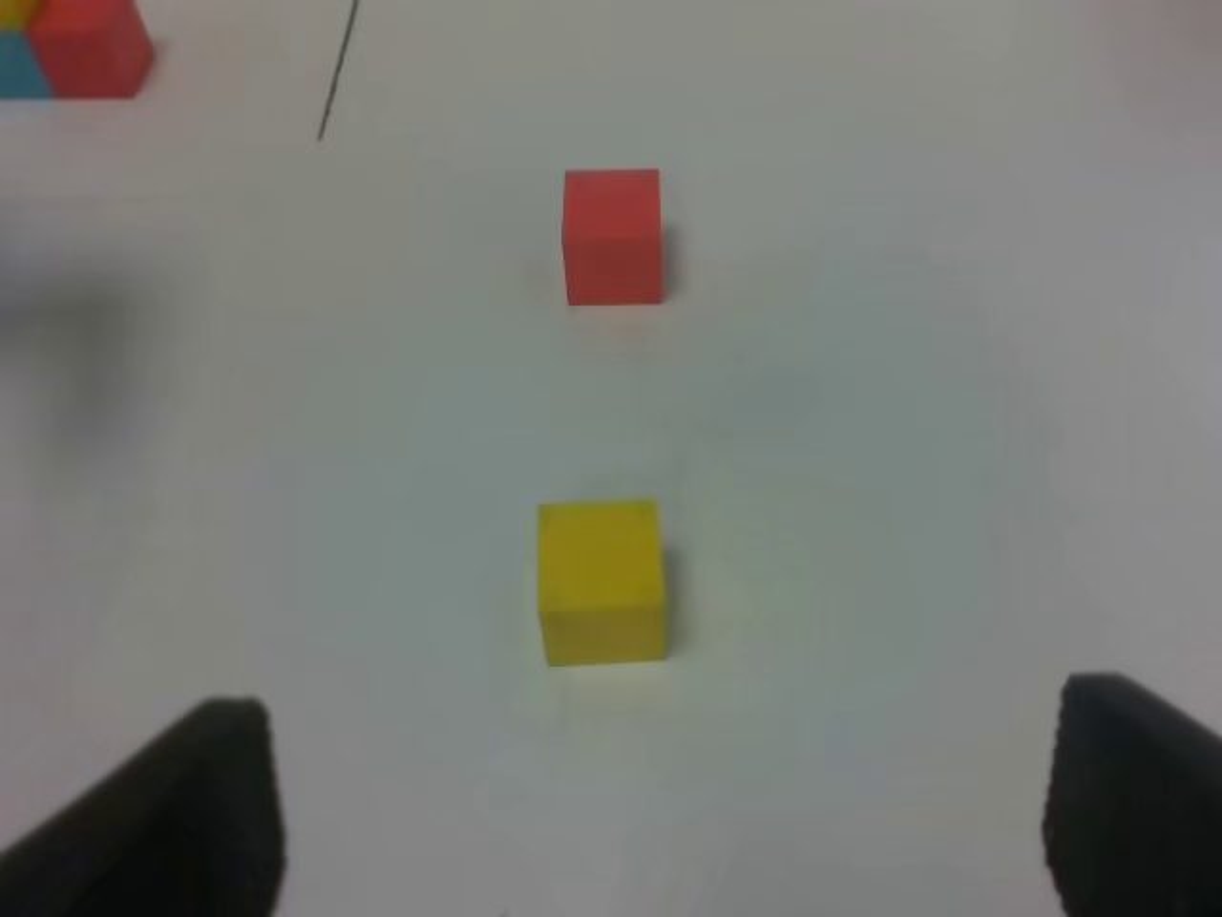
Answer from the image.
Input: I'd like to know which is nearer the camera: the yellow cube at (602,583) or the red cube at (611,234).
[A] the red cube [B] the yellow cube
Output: B
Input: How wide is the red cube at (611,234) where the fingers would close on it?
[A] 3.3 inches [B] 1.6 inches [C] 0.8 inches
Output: B
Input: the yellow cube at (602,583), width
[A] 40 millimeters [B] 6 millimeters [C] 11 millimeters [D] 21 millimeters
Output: A
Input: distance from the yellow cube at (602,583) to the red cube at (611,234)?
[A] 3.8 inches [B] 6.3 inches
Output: B
